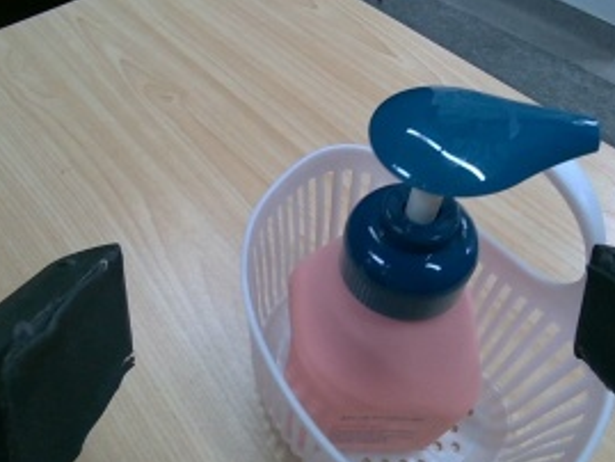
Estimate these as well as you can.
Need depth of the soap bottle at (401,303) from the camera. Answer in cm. about 13.5cm
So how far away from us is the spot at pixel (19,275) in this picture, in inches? about 10.9in
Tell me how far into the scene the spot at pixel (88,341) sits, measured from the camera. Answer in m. about 0.075m
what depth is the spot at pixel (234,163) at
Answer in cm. about 32.8cm
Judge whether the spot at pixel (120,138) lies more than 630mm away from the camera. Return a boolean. false
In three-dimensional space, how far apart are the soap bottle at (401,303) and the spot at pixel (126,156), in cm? about 25.4cm
